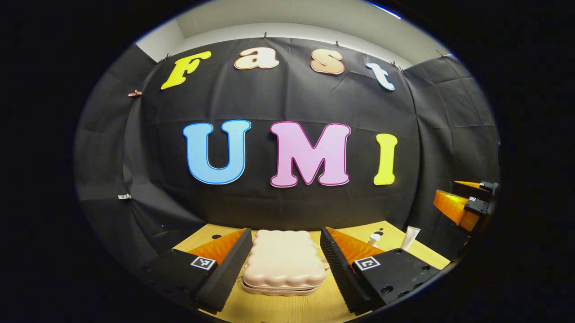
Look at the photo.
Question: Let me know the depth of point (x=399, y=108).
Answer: 67.4 cm

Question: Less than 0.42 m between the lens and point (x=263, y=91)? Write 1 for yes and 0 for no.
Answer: 0

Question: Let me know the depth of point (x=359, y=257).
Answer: 7.1 cm

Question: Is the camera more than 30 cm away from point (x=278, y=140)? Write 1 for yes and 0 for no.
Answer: 1

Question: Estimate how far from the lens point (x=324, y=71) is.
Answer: 61.4 cm

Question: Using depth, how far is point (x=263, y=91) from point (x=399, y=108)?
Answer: 83.9 cm

